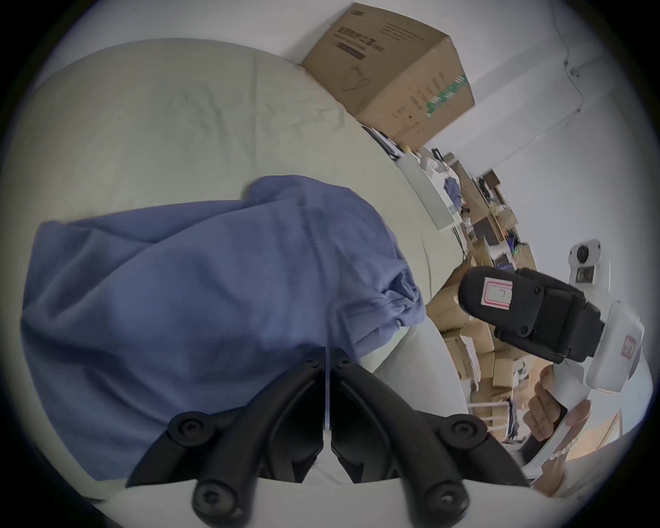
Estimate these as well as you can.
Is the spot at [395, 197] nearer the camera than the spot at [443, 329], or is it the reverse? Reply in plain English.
I'd say the spot at [395, 197].

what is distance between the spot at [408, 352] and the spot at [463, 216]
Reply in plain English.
About 117.5 centimetres.

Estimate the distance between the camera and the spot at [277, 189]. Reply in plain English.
It's roughly 18.0 centimetres from the lens.

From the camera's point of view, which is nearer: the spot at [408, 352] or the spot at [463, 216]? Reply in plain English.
Going with the spot at [408, 352].

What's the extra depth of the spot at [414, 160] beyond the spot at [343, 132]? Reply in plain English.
Looks like 13.7 centimetres.

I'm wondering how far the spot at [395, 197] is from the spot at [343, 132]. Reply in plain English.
20.7 centimetres or so.

